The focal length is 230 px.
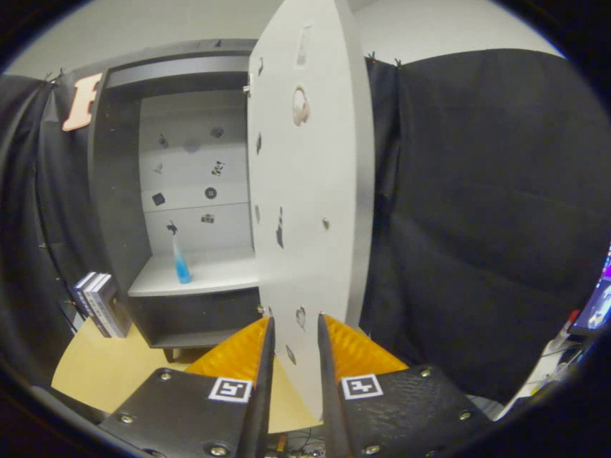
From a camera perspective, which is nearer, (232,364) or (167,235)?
(232,364)

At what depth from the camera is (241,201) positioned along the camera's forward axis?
2.376 feet

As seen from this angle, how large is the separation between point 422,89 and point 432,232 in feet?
2.198

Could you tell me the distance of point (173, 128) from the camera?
0.586m

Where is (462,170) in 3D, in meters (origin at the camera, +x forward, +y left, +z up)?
(0.657, -0.546, 0.229)

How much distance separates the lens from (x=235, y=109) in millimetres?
637

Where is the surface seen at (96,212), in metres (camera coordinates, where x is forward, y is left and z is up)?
(0.334, 0.423, 0.037)

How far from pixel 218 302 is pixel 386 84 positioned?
122.4cm

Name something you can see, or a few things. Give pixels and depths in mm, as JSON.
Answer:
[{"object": "bottle", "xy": [181, 261], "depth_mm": 513}]

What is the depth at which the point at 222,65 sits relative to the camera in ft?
1.162

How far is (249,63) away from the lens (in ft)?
1.190

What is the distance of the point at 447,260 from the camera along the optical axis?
78.0 cm

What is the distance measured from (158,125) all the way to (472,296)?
127.2 cm

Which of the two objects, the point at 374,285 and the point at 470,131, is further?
the point at 374,285

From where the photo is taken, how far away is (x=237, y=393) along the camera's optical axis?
0.201ft

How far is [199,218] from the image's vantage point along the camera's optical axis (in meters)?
0.689

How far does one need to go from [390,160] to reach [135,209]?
3.294ft

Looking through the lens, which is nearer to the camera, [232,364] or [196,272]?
[232,364]
